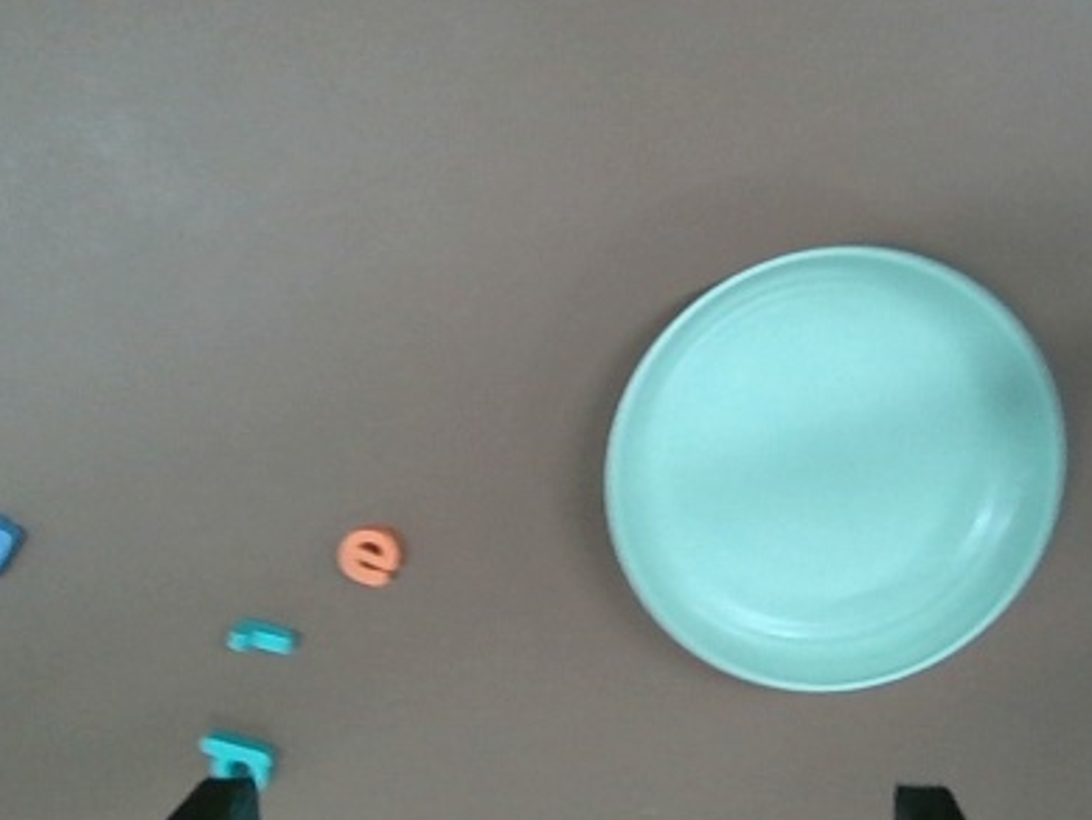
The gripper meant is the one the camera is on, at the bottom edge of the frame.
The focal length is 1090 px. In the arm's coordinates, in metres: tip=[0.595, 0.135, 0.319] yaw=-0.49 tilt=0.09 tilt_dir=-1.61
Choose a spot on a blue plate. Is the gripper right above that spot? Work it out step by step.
Blue plate: pixel (835, 445)
Going straight down, the gripper lands at: (597, 407)
Error right in the image ≈ 0.106 m
Error up in the image ≈ -0.020 m
Image right, in the arm's axes = (cos(yaw), sin(yaw)) = (cos(-0.49), sin(-0.49)) = (0.882, -0.471)
Image up, in the arm's axes = (-sin(yaw), cos(yaw)) = (0.471, 0.882)
Move = error right × image right + error up × image up = 0.106 × (0.882, -0.471) + (-0.020) × (0.471, 0.882) = (0.084, -0.068) m
Target = tip + move = (0.595, 0.135) + (0.084, -0.068) = (0.679, 0.067) m
Length of the move = √(0.084² + (-0.068)²) = 0.108 m
Lined up (within 0.02 m)? 0.108 ≥ 0.02, so no
